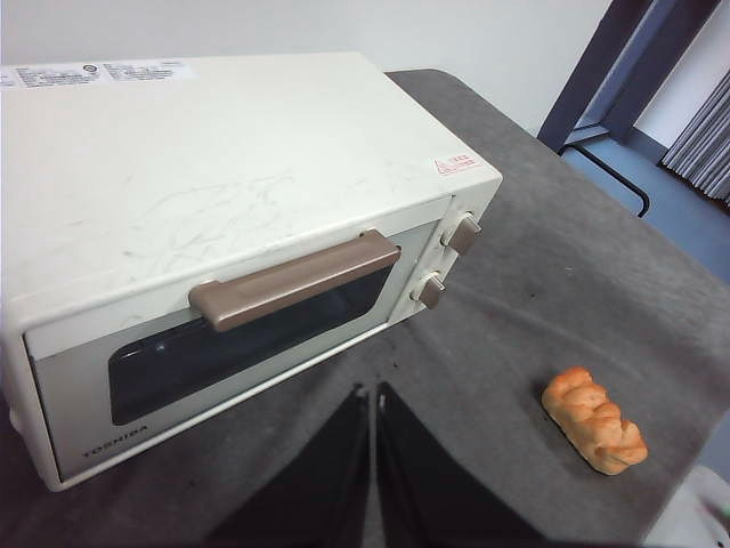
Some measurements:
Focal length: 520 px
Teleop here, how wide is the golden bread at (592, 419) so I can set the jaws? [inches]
It measures about 2.3 inches.
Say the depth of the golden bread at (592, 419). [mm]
Estimated at 503 millimeters.
